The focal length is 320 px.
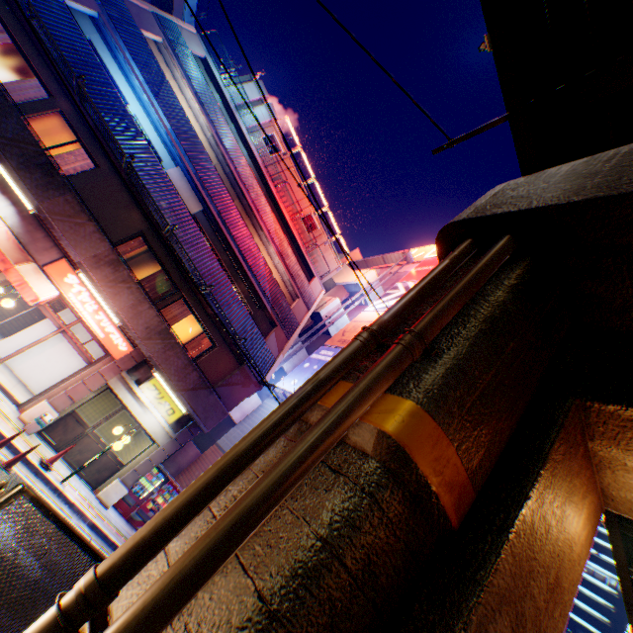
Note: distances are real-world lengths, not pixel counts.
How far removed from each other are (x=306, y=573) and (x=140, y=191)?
42.9 ft

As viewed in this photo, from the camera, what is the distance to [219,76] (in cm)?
1961

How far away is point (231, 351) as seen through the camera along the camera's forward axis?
15.2 m

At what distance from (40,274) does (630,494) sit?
15.1 meters

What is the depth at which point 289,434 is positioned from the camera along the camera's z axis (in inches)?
114

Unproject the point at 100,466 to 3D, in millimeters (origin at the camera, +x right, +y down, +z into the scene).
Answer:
(-8279, 5740, 12125)

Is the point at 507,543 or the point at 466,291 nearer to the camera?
the point at 507,543

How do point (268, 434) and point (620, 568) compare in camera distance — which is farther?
point (620, 568)

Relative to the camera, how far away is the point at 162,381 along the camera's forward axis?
41.8 feet

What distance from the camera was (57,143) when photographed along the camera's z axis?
11812mm

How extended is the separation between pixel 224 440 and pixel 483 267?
63.0ft

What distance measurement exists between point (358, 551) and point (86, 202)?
48.0 feet

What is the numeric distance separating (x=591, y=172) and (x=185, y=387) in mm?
13246

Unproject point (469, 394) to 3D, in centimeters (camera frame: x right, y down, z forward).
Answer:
(121, 61, 250)

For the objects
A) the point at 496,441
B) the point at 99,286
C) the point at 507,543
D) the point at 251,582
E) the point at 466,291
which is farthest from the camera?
the point at 99,286

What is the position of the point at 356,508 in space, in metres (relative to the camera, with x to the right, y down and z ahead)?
(0.25, 1.22, 2.01)

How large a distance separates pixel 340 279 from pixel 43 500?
85.9 feet

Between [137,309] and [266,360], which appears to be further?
[266,360]

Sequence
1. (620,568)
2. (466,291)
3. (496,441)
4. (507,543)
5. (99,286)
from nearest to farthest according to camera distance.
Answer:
(507,543)
(496,441)
(466,291)
(620,568)
(99,286)

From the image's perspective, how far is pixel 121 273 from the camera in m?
11.5

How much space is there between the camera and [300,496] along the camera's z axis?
2221 mm

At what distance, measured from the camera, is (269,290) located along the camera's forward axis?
57.6 feet

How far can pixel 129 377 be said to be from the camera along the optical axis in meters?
12.4
